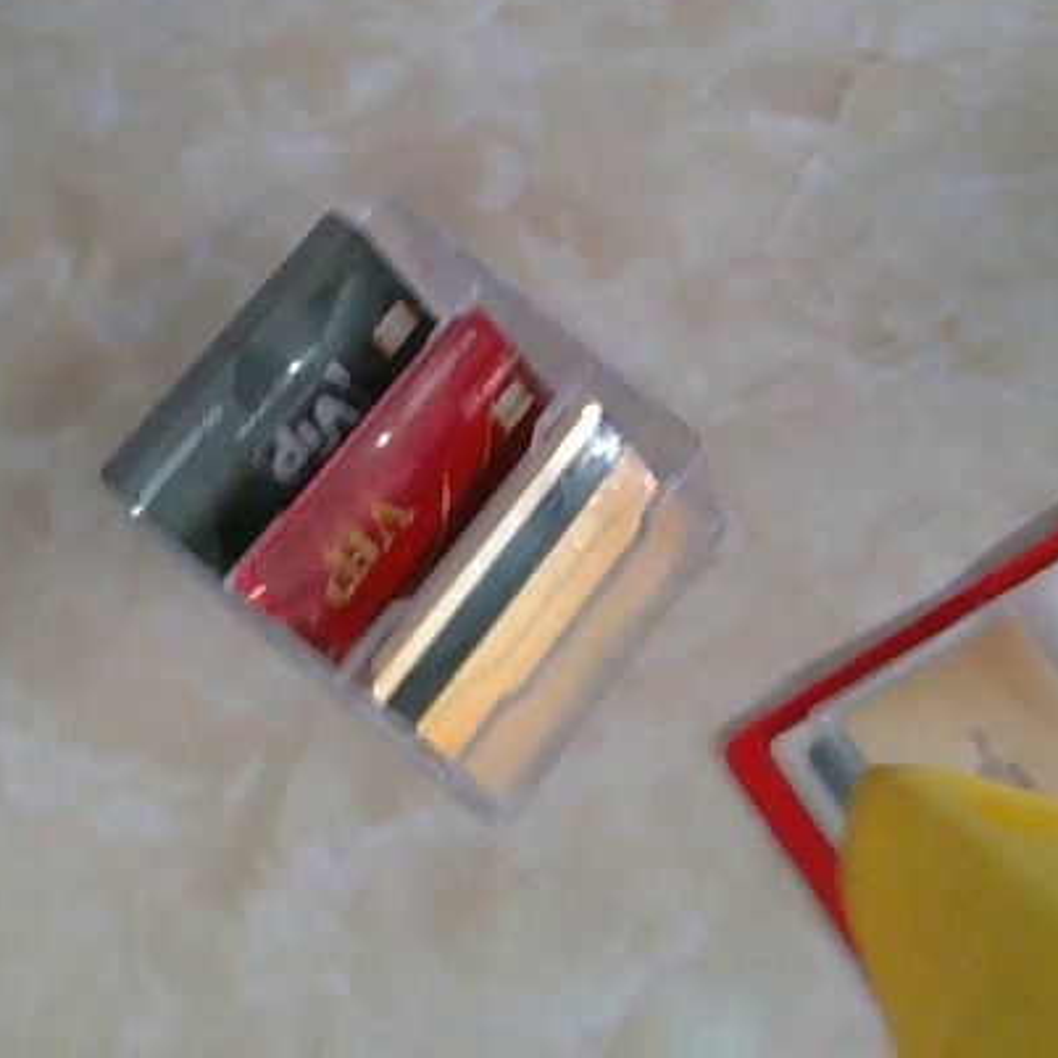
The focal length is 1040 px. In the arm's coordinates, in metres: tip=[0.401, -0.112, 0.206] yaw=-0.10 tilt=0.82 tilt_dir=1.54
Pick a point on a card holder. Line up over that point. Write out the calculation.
Card holder: pixel (506, 517)
Spot straight below the gripper: (430, 821)
Gap right in the image ≈ 0.019 m
Gap up in the image ≈ 0.067 m
Image right, in the arm's axes = (cos(yaw), sin(yaw)) = (cos(-0.10), sin(-0.10)) = (0.995, -0.100)
Image up, in the arm's axes = (-sin(yaw), cos(yaw)) = (0.100, 0.995)
Move = gap right × image right + gap up × image up = 0.019 × (0.995, -0.100) + 0.067 × (0.100, 0.995) = (0.026, 0.065) m
Goal = tip + move = (0.401, -0.112) + (0.026, 0.065) = (0.427, -0.047) m
Length of the move = √(0.026² + 0.065²) = 0.070 m
Lined up before moving (within 0.02 m)? 0.070 ≥ 0.02, so no
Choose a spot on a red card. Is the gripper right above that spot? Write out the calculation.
Red card: pixel (406, 480)
Spot straight below the gripper: (430, 821)
Gap right in the image ≈ -0.004 m
Gap up in the image ≈ 0.078 m
Image right, in the arm's axes = (cos(yaw), sin(yaw)) = (cos(-0.10), sin(-0.10)) = (0.995, -0.100)
Image up, in the arm's axes = (-sin(yaw), cos(yaw)) = (0.100, 0.995)
Move = gap right × image right + gap up × image up = -0.004 × (0.995, -0.100) + 0.078 × (0.100, 0.995) = (0.004, 0.078) m
Goal = tip + move = (0.401, -0.112) + (0.004, 0.078) = (0.405, -0.034) m
Length of the move = √(0.004² + 0.078²) = 0.078 m
Lined up (within 0.02 m)? 0.078 ≥ 0.02, so no
